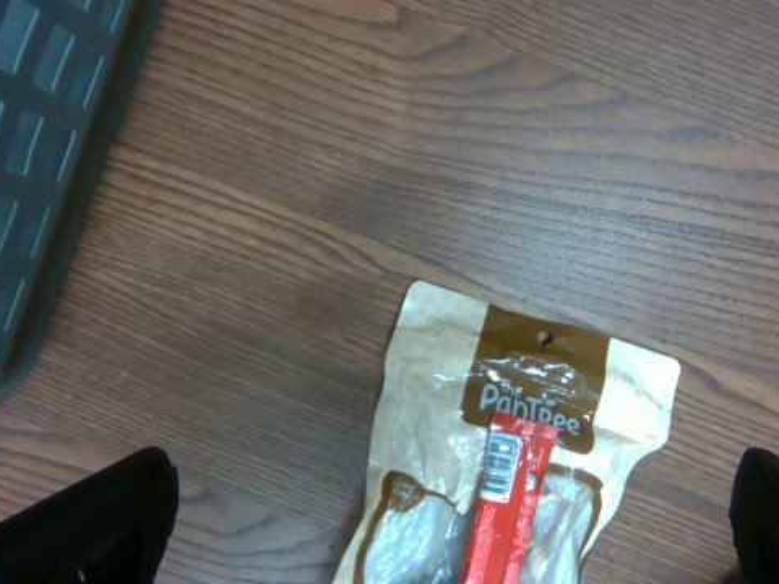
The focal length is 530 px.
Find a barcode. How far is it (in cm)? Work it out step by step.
Location: (503, 443)
Opposite edges: (496, 502), (506, 434)
Size in the image = √((506 - 496)² + (502 - 434)²) = 69 px
Physical size ≈ 3.3 cm
Distance from the camera = focal length · physical size / size in the image = 530 · 3.3 / 69 = 25.3 cm
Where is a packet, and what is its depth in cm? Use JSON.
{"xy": [482, 359], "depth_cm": 27.1}
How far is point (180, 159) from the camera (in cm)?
28.6
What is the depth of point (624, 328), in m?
0.29
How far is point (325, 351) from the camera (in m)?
0.29
